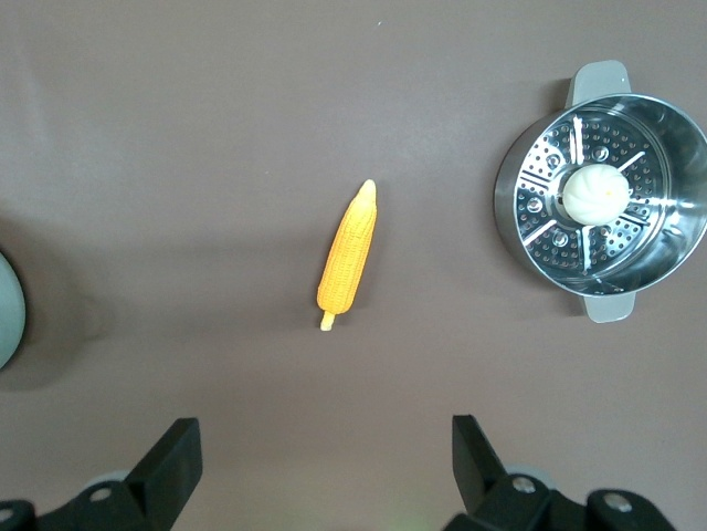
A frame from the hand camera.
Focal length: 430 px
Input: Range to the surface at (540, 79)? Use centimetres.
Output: 55
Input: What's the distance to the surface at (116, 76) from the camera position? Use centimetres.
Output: 55
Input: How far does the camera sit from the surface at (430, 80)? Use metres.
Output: 0.55
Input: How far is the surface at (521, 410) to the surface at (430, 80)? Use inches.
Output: 19
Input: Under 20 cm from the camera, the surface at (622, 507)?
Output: yep
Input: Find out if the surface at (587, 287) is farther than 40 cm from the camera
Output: yep
